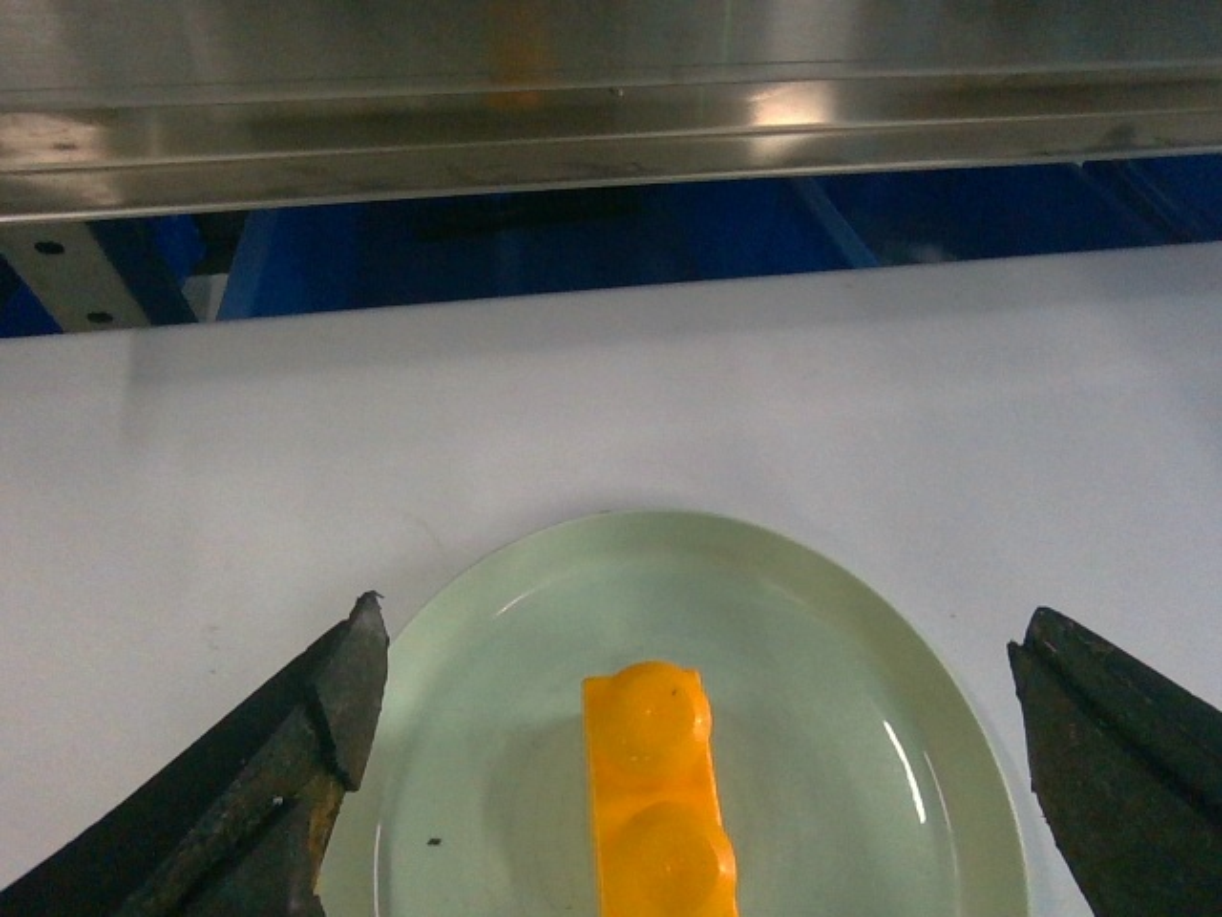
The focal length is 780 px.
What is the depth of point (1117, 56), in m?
0.255
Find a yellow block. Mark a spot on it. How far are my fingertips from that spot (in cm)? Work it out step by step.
Where the fingertips would meet: at (702, 650), depth: about 10.0 cm
Yellow block: at (659, 791), depth: about 16.9 cm
Forward = object depth - fingertip depth = 16.9 - 10.0 = 6.9 cm
Right of the fingertips: about -0.3 cm
Down from the fingertips: about 4.6 cm
Total distance = sqrt(forward^2 + right^2 + down^2) = sqrt(6.9^2 + (-0.3)^2 + 4.6^2) = 8.3 cm
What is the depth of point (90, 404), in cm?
28.8
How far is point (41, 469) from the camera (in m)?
0.270
